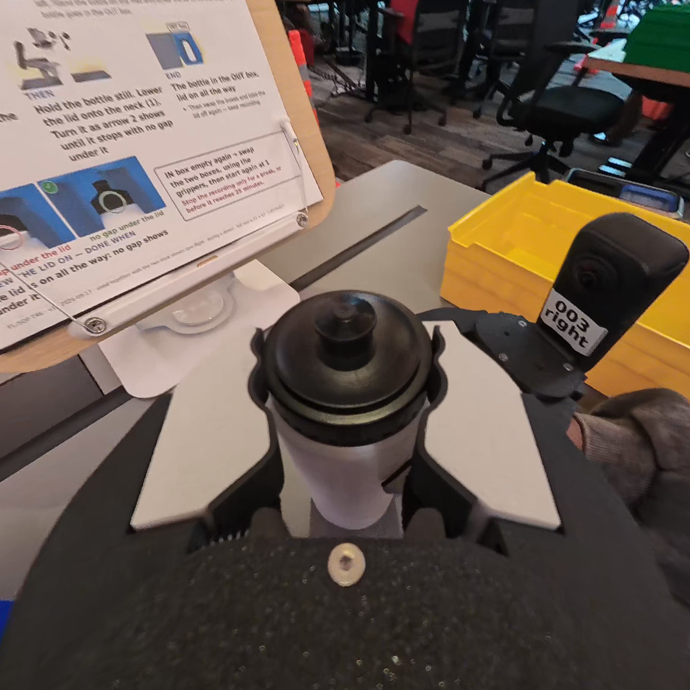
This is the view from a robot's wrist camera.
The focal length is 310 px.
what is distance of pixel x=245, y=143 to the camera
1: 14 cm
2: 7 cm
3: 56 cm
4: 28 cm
4: 28 cm
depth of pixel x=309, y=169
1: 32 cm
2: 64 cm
1: 32 cm
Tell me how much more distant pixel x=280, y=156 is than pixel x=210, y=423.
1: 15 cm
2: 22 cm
2: 22 cm
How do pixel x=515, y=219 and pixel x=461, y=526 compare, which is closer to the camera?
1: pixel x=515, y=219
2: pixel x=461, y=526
2: pixel x=461, y=526
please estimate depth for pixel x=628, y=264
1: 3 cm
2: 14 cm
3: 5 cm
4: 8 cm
2: 14 cm
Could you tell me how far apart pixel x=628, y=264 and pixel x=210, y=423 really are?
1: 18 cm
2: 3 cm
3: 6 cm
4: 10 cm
1: 18 cm
